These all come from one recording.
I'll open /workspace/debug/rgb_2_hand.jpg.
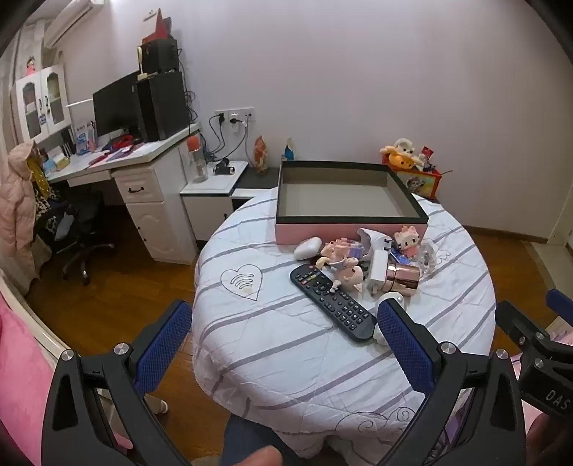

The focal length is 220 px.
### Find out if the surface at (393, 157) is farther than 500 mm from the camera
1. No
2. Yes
2

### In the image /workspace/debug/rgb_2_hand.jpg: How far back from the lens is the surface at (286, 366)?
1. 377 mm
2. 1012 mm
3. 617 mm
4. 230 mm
4

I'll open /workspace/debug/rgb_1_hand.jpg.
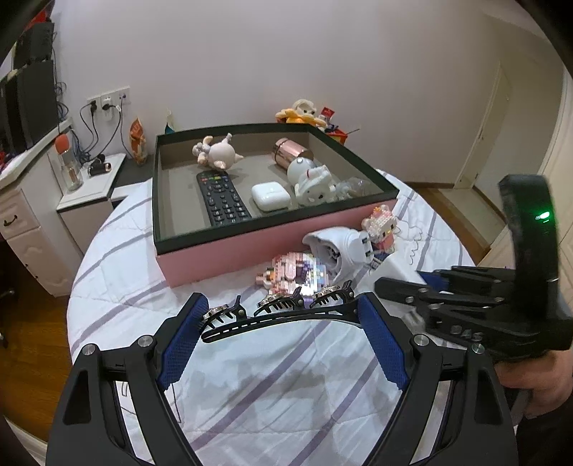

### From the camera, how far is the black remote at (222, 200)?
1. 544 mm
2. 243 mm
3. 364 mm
2

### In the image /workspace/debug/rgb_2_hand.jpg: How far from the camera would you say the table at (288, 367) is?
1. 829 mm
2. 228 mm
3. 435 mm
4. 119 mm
2

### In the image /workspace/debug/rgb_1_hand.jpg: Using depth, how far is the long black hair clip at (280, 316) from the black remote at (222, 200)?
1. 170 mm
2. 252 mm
1

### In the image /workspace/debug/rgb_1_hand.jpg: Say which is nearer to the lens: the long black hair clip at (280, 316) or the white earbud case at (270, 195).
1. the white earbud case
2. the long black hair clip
2

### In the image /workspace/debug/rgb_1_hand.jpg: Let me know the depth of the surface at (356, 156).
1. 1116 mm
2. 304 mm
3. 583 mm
2

